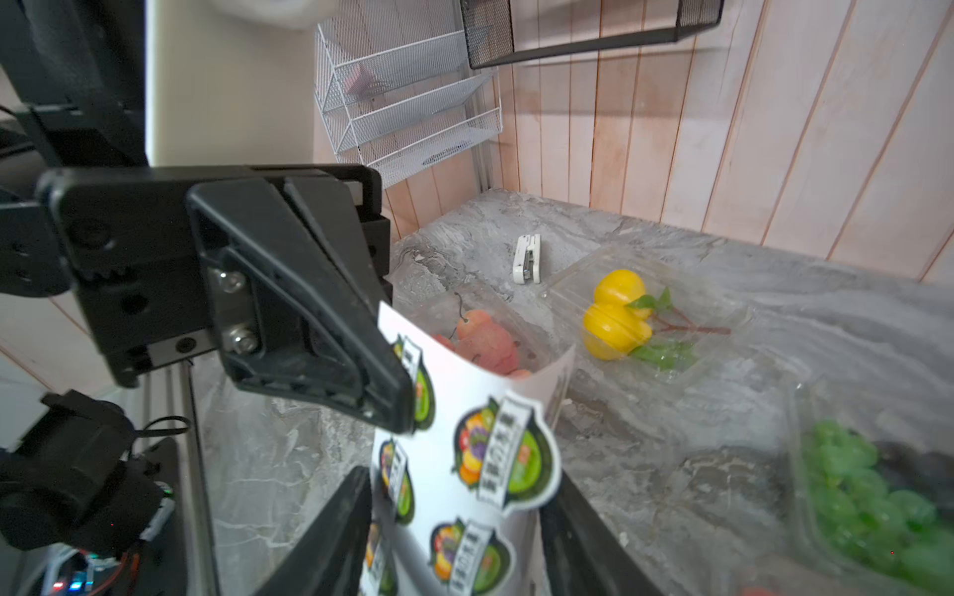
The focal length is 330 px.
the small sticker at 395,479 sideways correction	1.6 centimeters left
